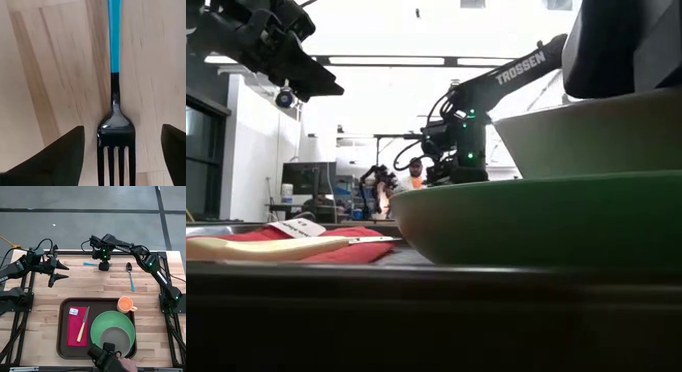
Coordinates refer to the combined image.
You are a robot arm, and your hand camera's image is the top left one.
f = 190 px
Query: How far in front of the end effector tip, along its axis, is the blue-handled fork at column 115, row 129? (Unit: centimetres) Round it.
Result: 1 centimetre
